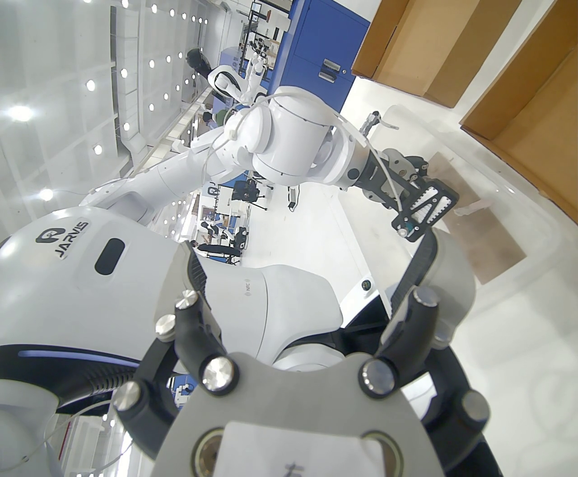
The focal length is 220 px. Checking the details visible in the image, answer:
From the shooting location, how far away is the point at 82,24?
2.71 meters

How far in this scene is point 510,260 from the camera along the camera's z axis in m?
0.25

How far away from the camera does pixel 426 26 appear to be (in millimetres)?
421

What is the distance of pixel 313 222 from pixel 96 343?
1.80 metres

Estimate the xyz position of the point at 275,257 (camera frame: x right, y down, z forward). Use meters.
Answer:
(-0.235, 0.367, 2.655)

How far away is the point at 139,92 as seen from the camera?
439.4 cm

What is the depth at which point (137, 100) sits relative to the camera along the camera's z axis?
4.45 metres

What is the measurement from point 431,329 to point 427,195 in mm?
194

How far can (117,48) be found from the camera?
3.60m

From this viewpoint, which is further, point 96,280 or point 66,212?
point 66,212

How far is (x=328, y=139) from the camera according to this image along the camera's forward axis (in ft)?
0.90

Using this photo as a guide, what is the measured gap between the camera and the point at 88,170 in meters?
3.69

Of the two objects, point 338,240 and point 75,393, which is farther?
point 338,240

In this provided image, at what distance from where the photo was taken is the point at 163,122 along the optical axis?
17.965 feet

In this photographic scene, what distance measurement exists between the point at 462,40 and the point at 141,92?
6.18 metres

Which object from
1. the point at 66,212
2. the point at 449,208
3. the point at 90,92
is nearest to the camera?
the point at 449,208

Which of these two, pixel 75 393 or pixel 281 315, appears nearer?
pixel 75 393

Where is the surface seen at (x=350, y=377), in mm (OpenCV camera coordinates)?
(14, 40, 56)

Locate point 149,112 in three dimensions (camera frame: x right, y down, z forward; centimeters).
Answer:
(-350.0, -272.9, 492.5)

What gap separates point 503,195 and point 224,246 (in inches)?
136.05

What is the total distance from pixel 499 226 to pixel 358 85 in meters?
0.55

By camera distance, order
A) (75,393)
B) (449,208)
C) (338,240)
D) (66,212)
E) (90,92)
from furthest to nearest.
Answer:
(90,92), (338,240), (66,212), (75,393), (449,208)

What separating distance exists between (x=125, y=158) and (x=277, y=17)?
4.95 meters
